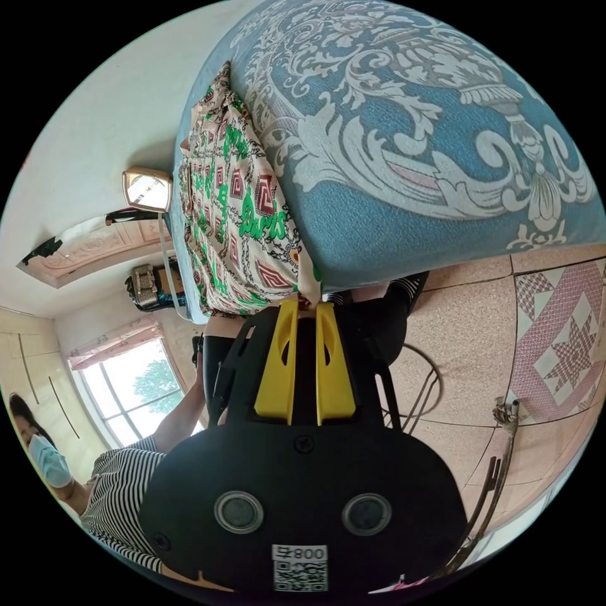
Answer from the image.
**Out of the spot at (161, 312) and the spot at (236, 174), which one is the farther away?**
spot at (161, 312)

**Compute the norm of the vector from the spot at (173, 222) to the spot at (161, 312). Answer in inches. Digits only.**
90.9

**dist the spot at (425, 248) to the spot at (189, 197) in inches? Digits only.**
24.4

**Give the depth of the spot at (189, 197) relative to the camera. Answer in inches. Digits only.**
16.5

